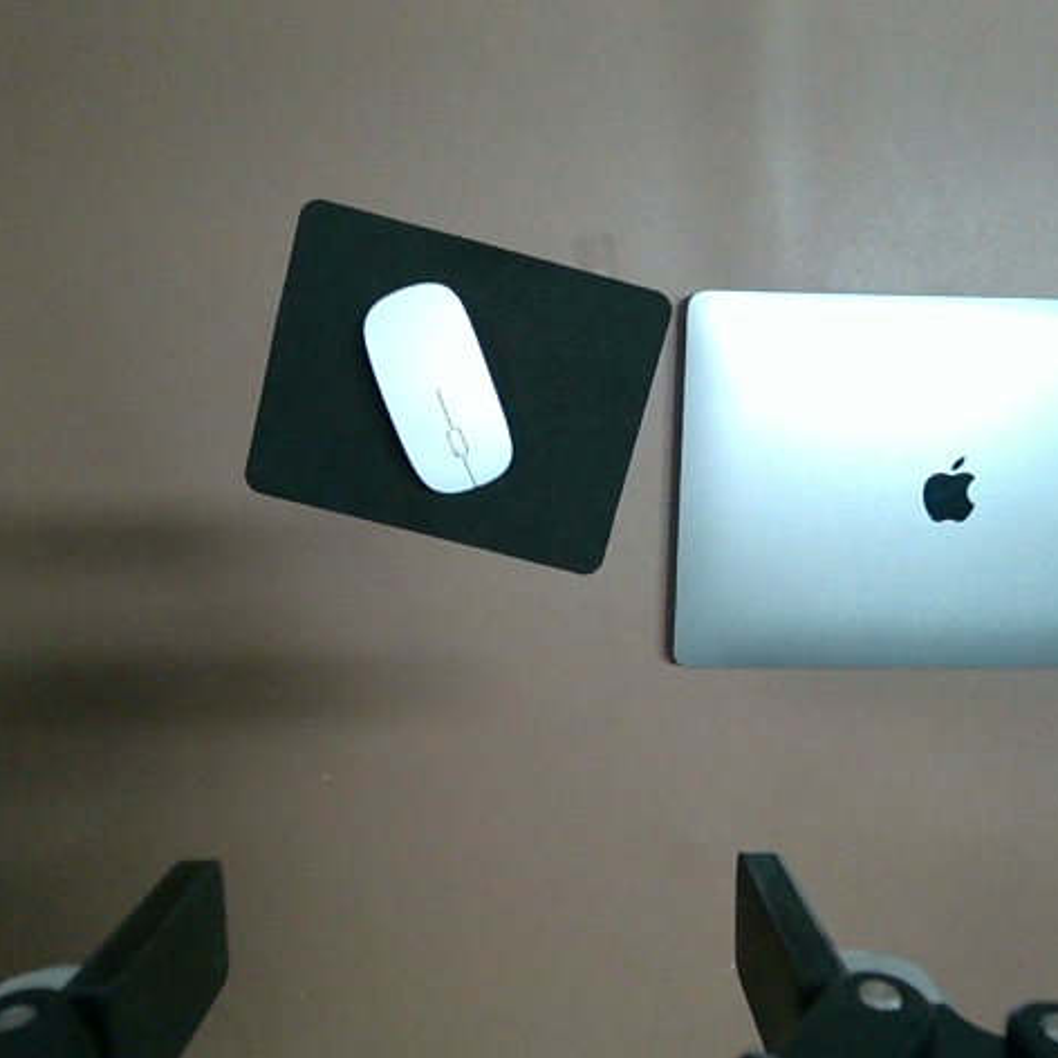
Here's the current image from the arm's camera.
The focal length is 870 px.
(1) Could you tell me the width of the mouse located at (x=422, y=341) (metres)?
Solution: around 0.057 metres
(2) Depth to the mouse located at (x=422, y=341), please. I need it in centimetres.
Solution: around 45.6 centimetres
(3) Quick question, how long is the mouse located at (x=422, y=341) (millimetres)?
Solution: around 113 millimetres
